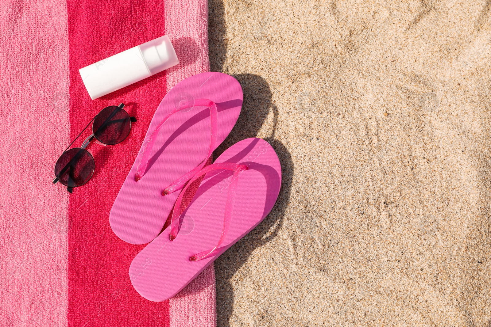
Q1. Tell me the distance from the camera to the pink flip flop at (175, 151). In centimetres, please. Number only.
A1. 45.9

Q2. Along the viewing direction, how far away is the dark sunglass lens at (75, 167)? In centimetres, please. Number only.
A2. 44.4

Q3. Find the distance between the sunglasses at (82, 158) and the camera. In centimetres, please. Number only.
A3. 44.5

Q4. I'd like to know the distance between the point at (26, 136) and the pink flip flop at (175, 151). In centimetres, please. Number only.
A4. 19.5

